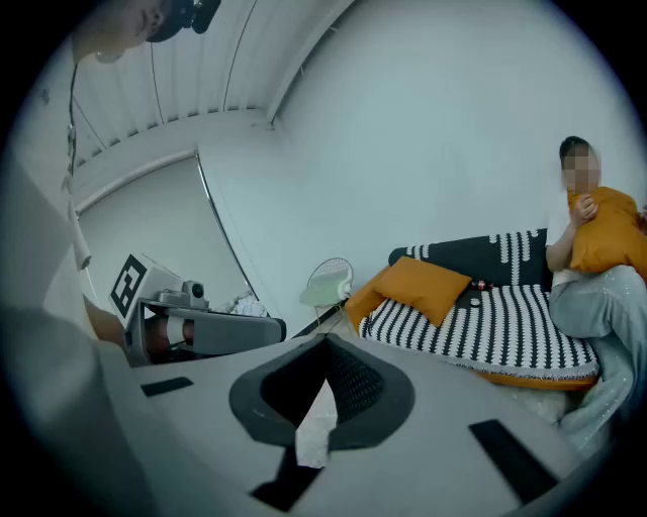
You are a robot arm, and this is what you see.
Okay, the spot at pixel (186, 221) versus the spot at pixel (434, 185): which one's closer to the camera?
Going with the spot at pixel (434, 185).
the depth at the spot at pixel (311, 264)? Answer in millimeters. Roughly is fine.
1784 mm or so.
Is it the spot at pixel (433, 231) or the pillow seen at (423, 287) that's closer to the camera?
The pillow seen at (423, 287) is closer.
Depth check: is the spot at pixel (428, 325) in front of the spot at pixel (404, 242) from the camera's point of view? (Y/N)
Y
how far away is the spot at pixel (359, 307) from the camera in this shot
Answer in millimeters. Roughly is fine.
Somewhere near 1000 mm.
